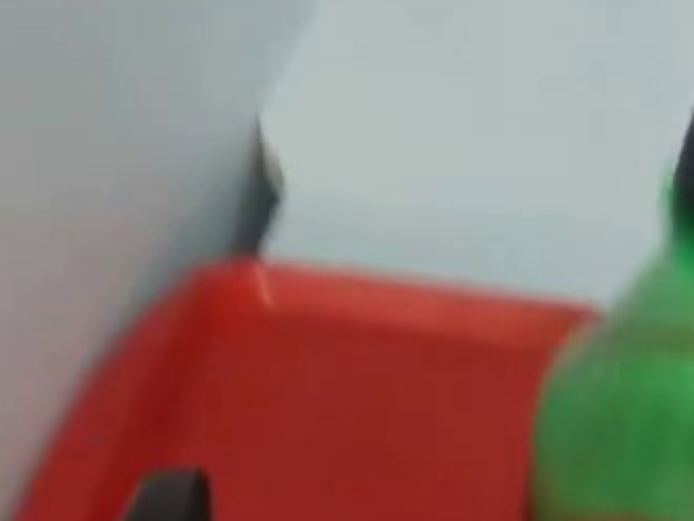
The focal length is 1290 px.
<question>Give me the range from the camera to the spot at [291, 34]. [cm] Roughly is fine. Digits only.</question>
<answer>59</answer>
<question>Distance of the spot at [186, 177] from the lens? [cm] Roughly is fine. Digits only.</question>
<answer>49</answer>
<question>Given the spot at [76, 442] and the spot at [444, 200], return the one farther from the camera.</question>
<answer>spot at [444, 200]</answer>
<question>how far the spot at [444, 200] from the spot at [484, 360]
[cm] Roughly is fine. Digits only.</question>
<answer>8</answer>
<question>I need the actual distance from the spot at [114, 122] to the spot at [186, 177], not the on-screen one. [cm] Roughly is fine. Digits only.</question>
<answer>8</answer>
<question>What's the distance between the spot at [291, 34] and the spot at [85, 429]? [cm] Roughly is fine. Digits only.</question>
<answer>24</answer>
